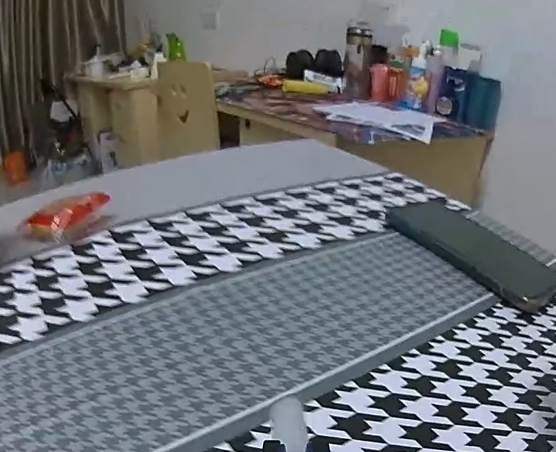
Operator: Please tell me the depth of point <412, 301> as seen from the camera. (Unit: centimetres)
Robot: roughly 27.1 centimetres
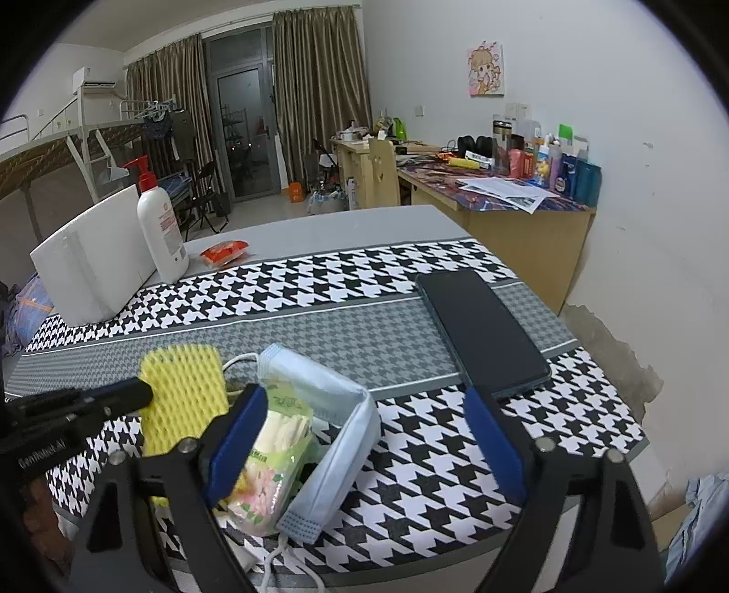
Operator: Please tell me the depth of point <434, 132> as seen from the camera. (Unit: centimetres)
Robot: roughly 160.5 centimetres
